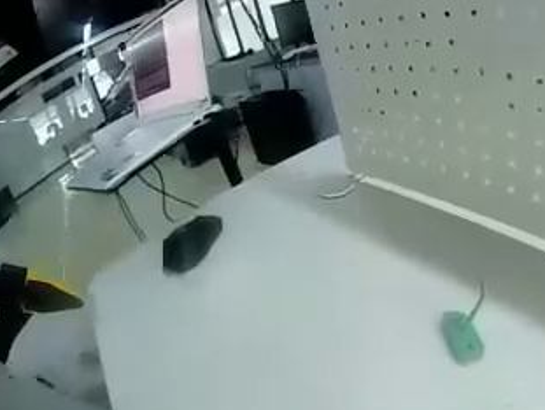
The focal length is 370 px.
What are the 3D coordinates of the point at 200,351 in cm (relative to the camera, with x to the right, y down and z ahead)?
(-6.6, 12.4, 30.2)

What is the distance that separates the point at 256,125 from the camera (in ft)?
9.181

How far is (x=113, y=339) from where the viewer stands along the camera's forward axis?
363mm

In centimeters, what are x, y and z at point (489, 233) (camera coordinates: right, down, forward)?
(20.3, 2.1, 30.7)

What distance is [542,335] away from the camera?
0.195 m

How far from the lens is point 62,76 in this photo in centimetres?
517.3

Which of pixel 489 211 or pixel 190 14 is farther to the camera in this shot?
pixel 190 14

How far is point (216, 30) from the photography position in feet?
20.513

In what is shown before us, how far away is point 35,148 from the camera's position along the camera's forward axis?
17.481 feet

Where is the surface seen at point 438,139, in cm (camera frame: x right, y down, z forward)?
(15.5, -6.8, 32.6)

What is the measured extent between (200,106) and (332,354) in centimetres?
55.1

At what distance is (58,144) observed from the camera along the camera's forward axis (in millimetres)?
5477

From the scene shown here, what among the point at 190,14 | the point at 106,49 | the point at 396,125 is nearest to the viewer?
the point at 396,125

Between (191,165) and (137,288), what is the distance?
3.472 metres

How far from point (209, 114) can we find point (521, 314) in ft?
1.908

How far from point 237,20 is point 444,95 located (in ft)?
21.128

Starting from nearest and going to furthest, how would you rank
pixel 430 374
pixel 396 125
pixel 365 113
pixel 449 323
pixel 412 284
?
pixel 430 374 → pixel 449 323 → pixel 412 284 → pixel 396 125 → pixel 365 113

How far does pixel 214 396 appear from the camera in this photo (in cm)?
25.3

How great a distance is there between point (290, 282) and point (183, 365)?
125 millimetres

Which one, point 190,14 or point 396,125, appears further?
point 190,14

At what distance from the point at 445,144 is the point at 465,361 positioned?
20.5 centimetres

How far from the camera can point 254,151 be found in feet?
10.161
